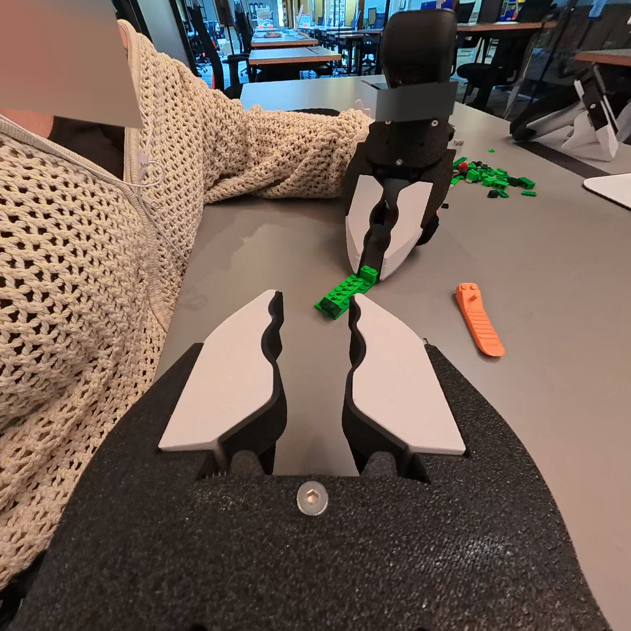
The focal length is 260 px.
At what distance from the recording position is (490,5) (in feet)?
9.952

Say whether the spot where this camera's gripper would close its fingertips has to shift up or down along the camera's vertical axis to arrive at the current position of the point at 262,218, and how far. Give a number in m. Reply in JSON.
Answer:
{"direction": "up", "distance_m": 0.117}

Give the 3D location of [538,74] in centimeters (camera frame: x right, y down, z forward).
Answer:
(263.1, -284.4, 312.4)

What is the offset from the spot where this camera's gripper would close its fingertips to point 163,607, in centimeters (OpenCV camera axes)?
(-2.2, 5.1, -10.6)

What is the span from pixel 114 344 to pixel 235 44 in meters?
5.189

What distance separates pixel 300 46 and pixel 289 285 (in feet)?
12.869

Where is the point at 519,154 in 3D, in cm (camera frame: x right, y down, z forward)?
(36.7, -29.0, 47.6)

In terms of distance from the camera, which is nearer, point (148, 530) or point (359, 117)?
point (148, 530)

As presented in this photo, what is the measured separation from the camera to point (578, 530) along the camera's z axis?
129 millimetres

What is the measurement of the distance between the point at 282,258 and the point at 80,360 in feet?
0.614

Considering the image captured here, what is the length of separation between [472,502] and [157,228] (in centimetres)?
29.1

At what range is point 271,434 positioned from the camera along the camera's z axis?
2.87 inches

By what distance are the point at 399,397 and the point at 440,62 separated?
210mm

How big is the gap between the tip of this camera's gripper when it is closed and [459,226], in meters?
0.265

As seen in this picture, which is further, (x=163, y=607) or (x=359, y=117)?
(x=359, y=117)

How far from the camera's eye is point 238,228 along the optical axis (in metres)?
0.332

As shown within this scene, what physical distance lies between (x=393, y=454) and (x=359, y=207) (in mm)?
228

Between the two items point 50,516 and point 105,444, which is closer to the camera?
point 105,444

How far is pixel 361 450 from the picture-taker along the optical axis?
7.5 centimetres

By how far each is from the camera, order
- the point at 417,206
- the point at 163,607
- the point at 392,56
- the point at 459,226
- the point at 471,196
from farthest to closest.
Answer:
the point at 471,196
the point at 459,226
the point at 417,206
the point at 392,56
the point at 163,607

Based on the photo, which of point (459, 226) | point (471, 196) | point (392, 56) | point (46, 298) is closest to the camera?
point (46, 298)

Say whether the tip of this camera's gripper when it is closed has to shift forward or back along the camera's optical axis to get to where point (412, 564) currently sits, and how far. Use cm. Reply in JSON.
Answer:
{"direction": "back", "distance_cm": 10.1}

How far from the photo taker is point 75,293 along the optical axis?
6.19 inches

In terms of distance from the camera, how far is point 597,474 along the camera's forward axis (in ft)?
0.473

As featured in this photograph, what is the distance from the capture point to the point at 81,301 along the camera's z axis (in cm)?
16.3

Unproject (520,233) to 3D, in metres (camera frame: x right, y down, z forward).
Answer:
(0.237, -0.095, 0.306)

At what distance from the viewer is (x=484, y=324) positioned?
0.686ft
